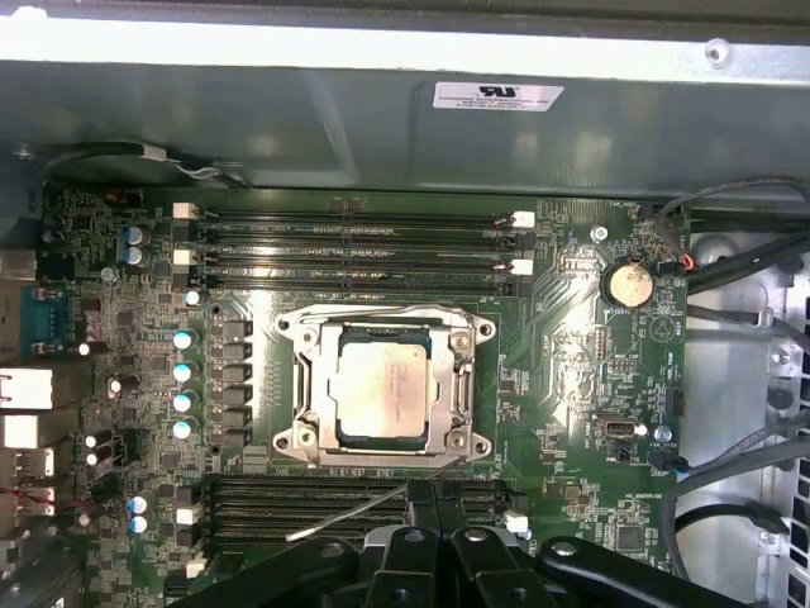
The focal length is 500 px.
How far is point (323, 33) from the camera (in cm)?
8.4
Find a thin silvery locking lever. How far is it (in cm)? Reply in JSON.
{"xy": [344, 516], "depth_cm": 23.4}
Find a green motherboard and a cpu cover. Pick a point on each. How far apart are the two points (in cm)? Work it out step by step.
Green motherboard: pixel (570, 419), depth ≈ 23.8 cm
Cpu cover: pixel (325, 397), depth ≈ 23.0 cm
Offset across the image ≈ 11.5 cm
Depth offset = 23.8 - 23.0 = 0.8 cm
Distance = √(offset across the image² + depth offset²) = √(11.5² + 0.8²) = 11.5 cm
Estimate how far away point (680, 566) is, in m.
0.234
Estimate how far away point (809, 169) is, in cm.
18.1
